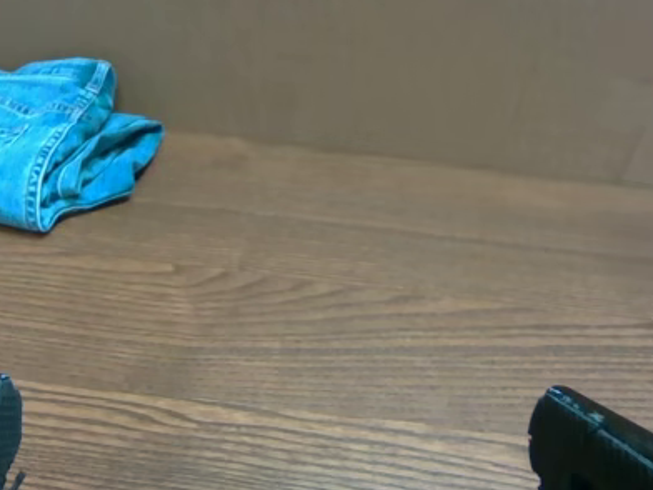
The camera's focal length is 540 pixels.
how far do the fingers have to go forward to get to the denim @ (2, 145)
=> Only counting the approach direction, the denim @ (2, 145) is forward of the fingertip plane by 35.2 cm.
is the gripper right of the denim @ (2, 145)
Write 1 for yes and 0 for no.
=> 1
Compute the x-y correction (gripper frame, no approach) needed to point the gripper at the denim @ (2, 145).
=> To line the gripper up with the denim @ (2, 145) in its own frame, it should move 22.9 cm left and 7.2 cm down.
